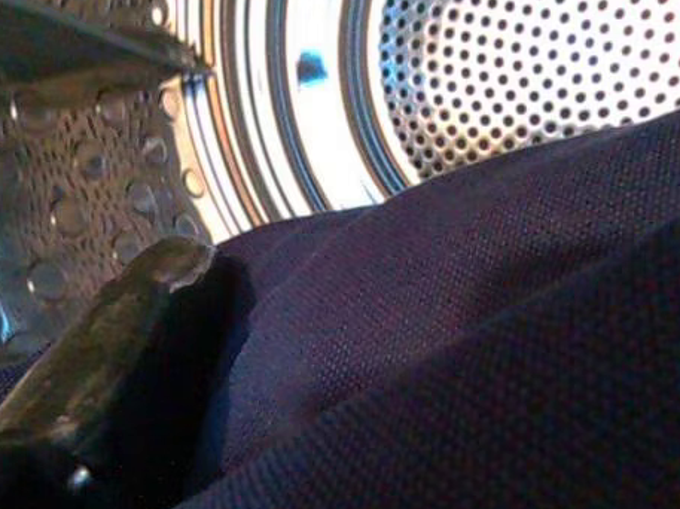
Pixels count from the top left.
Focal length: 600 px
Operator: Would the spot at pixel (237, 84) be farther from the viewpoint than the spot at pixel (113, 340)?
Robot: yep
Operator: What's farther from the viewpoint: the spot at pixel (145, 186) or the spot at pixel (436, 228)? Answer in a sentence.
Robot: Of the pair the spot at pixel (145, 186) and the spot at pixel (436, 228), the one farther out is the spot at pixel (145, 186).
Operator: Can you tell how far the spot at pixel (567, 107) is from the camera? Measure in meters. Round it. Answer in a sentence.
Robot: By my estimate, the spot at pixel (567, 107) is 0.46 m from the camera.
